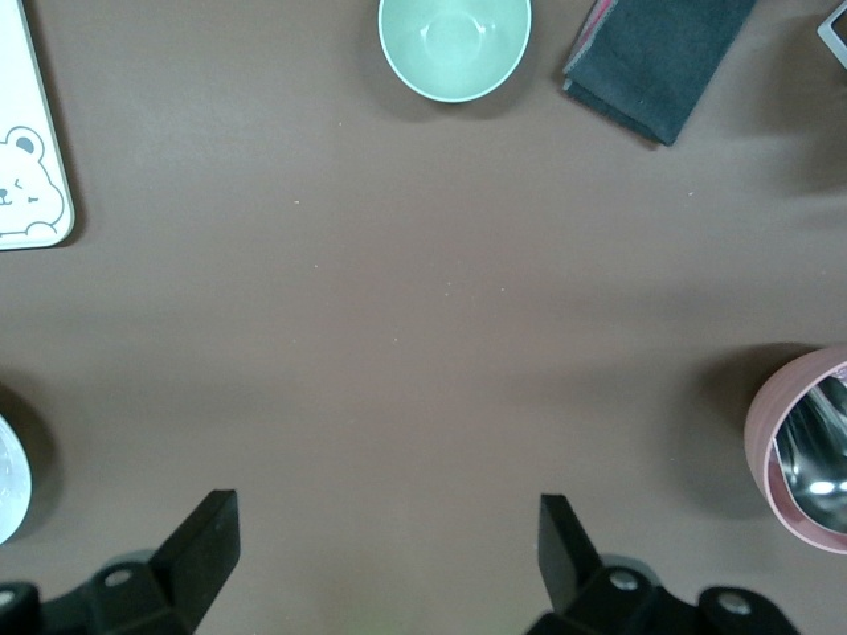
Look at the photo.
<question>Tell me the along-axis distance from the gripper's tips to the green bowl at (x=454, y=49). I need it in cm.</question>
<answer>31.1</answer>
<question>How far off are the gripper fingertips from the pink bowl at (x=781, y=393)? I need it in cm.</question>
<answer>42.7</answer>
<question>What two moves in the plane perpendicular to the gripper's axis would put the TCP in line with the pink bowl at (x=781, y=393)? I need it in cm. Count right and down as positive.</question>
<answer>[32.4, 3.7]</answer>
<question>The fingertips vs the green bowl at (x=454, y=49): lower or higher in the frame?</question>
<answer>lower</answer>
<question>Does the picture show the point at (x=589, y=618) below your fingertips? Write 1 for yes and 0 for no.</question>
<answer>1</answer>
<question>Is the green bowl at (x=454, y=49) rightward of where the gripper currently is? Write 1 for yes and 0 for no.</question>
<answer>1</answer>
